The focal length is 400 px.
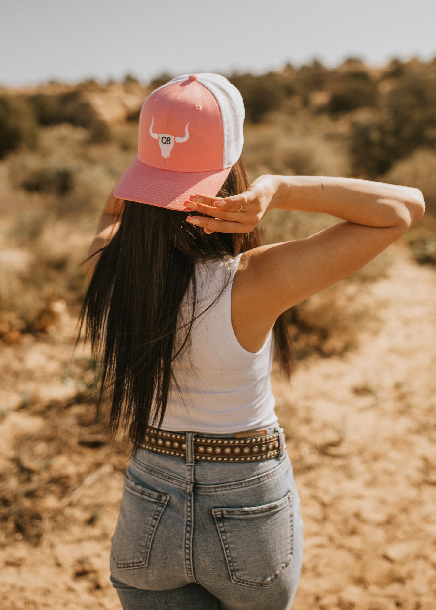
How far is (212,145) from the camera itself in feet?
3.09

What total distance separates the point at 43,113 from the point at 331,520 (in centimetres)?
2559

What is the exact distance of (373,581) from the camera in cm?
195

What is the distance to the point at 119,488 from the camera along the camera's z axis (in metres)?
2.45

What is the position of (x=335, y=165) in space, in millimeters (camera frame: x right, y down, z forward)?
(2880, -3403, 9703)

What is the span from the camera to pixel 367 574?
199 centimetres

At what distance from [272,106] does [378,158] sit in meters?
11.8

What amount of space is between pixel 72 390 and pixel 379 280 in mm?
4008

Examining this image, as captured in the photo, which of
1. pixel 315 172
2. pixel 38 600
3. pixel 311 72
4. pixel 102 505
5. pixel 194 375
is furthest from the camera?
pixel 311 72

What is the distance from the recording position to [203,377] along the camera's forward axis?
919 millimetres

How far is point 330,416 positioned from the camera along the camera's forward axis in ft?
10.2

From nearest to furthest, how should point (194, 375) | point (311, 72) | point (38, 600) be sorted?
point (194, 375) < point (38, 600) < point (311, 72)

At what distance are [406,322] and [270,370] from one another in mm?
4011

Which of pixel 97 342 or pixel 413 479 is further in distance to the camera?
pixel 413 479

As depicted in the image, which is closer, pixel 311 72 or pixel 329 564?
pixel 329 564

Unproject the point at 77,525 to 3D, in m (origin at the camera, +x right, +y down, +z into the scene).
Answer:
(-0.79, 1.23, 2.22)

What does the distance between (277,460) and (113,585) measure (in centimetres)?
50

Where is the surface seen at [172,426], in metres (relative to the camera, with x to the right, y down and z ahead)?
(-0.11, 0.30, 0.96)

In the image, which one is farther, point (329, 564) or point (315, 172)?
point (315, 172)

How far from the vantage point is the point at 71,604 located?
1854 mm

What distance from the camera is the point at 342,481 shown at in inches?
101

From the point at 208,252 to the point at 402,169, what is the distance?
9.11m

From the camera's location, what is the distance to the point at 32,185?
9.24 m
